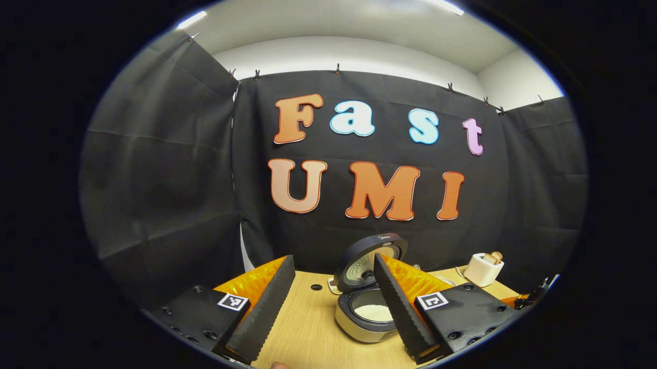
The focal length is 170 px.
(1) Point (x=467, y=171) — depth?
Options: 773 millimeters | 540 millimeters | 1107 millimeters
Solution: 773 millimeters
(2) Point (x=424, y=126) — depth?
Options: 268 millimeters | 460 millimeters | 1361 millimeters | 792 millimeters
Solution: 792 millimeters
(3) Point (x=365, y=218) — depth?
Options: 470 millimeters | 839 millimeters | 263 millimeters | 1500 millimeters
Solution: 839 millimeters
